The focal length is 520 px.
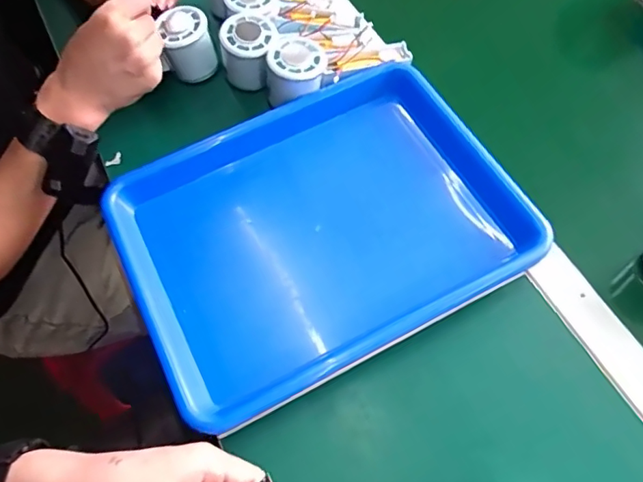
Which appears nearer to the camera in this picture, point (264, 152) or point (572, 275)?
point (572, 275)

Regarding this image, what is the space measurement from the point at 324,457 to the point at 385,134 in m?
0.307

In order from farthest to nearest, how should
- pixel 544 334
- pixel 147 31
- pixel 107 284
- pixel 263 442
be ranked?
pixel 107 284, pixel 147 31, pixel 544 334, pixel 263 442

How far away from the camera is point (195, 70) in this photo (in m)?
0.561

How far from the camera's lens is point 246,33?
0.524 metres

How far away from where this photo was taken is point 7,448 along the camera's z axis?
1.116ft

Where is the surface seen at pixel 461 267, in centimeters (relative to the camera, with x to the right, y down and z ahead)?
(12.4, 2.3, 46.5)

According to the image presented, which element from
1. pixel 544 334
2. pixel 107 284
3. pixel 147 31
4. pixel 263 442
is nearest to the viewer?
pixel 263 442

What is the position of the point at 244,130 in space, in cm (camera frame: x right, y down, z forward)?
(-7.5, -10.8, 50.6)

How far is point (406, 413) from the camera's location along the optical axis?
423 mm

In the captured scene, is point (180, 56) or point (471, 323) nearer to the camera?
point (471, 323)

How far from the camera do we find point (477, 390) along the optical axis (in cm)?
43.4

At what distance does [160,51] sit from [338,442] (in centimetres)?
39.9

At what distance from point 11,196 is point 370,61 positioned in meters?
0.381

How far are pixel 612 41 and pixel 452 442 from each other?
1.111 meters

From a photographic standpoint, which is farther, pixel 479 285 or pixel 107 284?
pixel 107 284

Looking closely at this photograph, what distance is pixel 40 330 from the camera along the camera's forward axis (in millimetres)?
662

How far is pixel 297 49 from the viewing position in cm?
51.5

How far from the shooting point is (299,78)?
0.507m

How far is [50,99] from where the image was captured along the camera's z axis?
47.6cm

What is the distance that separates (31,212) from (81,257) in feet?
0.471

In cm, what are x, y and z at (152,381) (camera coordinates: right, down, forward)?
(-28.0, 23.2, 85.4)

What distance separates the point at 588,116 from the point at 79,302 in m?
0.961
